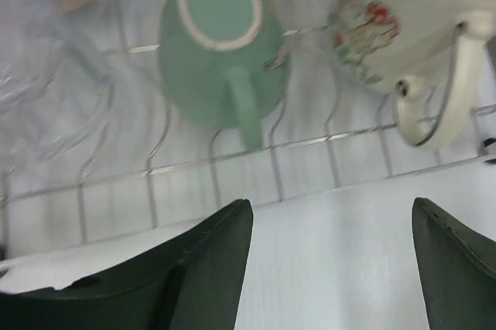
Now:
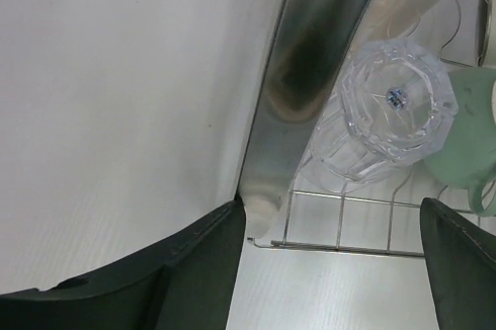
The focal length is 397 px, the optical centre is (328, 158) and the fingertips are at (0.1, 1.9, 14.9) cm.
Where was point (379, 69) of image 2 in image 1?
out of view
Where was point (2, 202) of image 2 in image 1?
out of view
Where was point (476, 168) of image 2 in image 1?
[216, 97]
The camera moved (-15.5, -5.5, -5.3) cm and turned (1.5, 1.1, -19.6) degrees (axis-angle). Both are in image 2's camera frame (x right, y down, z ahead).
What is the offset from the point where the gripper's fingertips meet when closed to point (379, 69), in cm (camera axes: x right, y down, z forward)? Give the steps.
Same point in image 1: out of view, so can't triangulate
Depth ≈ 20.5 cm
Right of the camera = (x - centre x) · depth / focal length = (379 - 328) · 20.5 / 397 = 2.6 cm
Down from the camera = (y - centre y) · depth / focal length = (69 - 158) · 20.5 / 397 = -4.6 cm
Offset = (right, down, depth) - fingertips = (2.6, -4.6, 20.5) - (0.1, 1.9, 14.9) = (2.5, -6.5, 5.6) cm
Would closing now pinch that exact spot? no
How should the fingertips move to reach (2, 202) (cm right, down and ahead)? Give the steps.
Same point in image 1: out of view, so can't triangulate
Depth ≈ 25.7 cm
Right of the camera ≈ -21.4 cm
Down from the camera ≈ 2.9 cm
Offset = (right, down, depth) - fingertips = (-21.4, 2.9, 25.7) - (0.1, 1.9, 14.9) = (-21.5, 1.0, 10.8) cm
Would closing now pinch that exact spot? no
